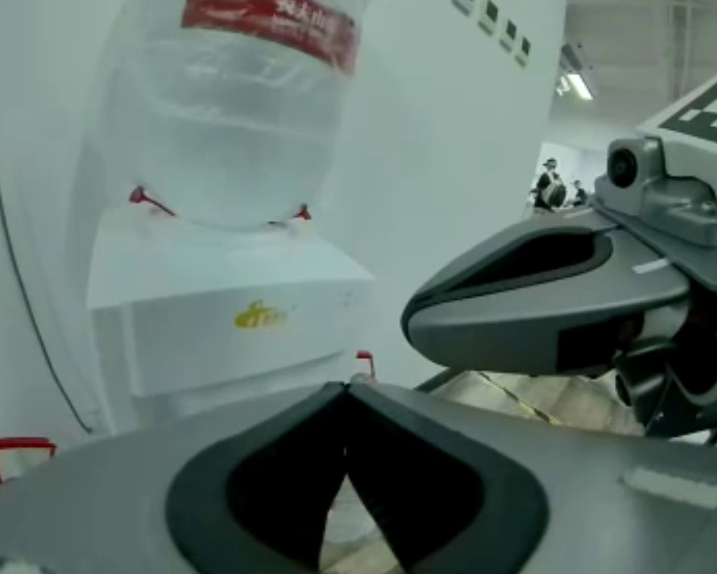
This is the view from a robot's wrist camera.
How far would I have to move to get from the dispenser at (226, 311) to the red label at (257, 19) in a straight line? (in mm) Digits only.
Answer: 247
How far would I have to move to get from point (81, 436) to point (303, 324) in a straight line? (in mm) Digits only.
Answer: 574
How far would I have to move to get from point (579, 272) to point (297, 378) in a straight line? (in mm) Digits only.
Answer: 347
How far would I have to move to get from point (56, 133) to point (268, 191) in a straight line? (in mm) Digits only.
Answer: 307
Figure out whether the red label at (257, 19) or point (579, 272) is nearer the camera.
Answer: point (579, 272)
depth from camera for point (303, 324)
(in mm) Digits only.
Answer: 323
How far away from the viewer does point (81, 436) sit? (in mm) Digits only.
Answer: 474
